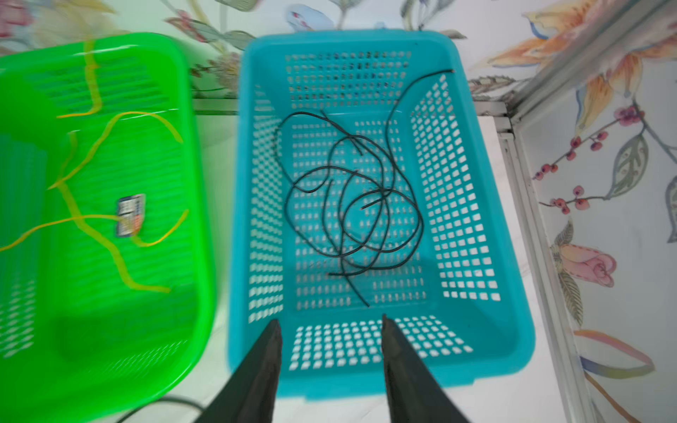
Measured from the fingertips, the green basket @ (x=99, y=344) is 0.34 m away.
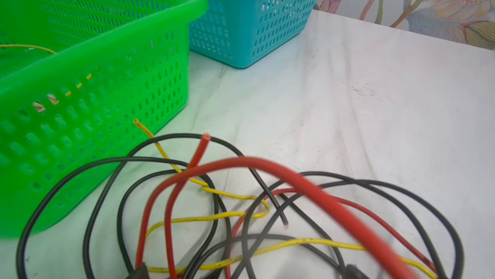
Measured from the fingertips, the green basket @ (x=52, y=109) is 0.13 m away.
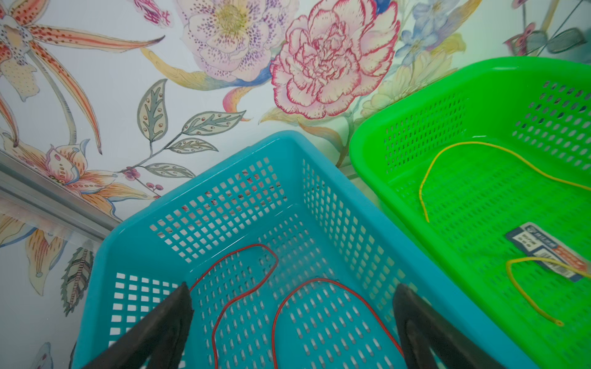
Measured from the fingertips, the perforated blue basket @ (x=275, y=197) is 0.21 m away.
